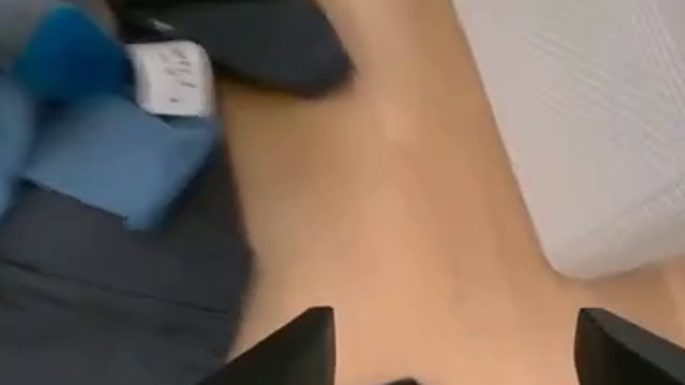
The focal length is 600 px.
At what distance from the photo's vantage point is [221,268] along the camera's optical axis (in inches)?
12.57

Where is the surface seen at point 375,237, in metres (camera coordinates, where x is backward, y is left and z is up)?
(-0.346, -0.020, -0.026)

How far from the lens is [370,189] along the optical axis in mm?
357

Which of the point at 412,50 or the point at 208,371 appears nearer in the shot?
the point at 208,371

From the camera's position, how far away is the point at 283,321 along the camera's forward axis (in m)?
0.33

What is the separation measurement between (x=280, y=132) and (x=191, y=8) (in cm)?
8.5

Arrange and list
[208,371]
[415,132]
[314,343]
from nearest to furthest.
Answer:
[314,343] → [208,371] → [415,132]

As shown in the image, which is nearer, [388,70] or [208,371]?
[208,371]

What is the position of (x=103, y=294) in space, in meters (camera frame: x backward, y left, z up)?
(-0.312, 0.121, -0.052)

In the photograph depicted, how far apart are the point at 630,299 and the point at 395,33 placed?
223 millimetres

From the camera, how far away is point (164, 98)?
1.082 ft

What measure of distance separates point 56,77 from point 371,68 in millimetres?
180

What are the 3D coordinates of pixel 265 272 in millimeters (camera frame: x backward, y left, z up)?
(-340, 43, -46)

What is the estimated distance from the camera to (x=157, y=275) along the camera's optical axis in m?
0.31

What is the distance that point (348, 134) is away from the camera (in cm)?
37.1

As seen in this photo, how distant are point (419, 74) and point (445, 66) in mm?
18

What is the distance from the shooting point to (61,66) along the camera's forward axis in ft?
0.96

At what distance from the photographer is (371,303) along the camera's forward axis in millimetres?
332

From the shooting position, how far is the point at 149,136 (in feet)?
1.03

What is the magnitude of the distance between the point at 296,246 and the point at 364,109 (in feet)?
0.32

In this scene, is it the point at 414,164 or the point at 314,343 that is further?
the point at 414,164

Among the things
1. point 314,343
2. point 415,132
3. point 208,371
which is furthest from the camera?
point 415,132

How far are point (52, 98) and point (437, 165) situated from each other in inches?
8.25
